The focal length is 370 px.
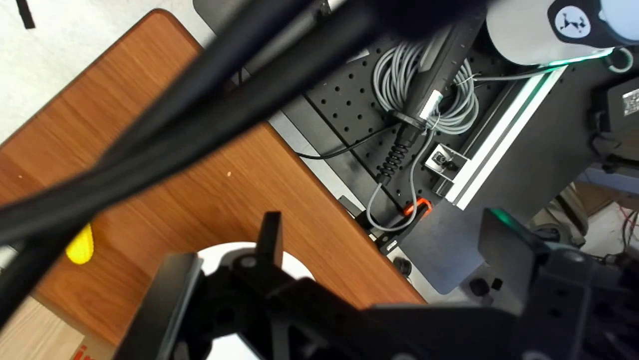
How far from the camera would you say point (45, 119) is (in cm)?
39.7

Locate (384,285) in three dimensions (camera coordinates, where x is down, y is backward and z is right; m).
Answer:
(0.156, -0.551, 0.096)

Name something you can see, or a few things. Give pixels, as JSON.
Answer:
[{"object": "bowl", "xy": [294, 267]}]

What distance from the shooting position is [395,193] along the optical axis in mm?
548

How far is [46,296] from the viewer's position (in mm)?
449

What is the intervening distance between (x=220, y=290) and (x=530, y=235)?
0.110m

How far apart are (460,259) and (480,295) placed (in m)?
1.025

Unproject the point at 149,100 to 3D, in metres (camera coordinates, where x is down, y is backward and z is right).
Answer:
(-0.091, -0.416, -0.194)

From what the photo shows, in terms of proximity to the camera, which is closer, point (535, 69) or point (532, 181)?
point (535, 69)

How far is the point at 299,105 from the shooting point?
48.8 cm

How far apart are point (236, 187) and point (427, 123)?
0.893 ft

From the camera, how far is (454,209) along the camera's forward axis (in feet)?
1.928

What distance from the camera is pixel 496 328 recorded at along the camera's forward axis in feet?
0.292

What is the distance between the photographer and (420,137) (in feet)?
1.743

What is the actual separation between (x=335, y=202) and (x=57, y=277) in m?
0.355

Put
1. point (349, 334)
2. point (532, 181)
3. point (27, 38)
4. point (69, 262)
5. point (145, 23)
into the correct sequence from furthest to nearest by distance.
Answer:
point (27, 38) → point (532, 181) → point (69, 262) → point (145, 23) → point (349, 334)

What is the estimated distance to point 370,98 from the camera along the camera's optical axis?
498 mm

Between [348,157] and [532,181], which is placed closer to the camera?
[348,157]
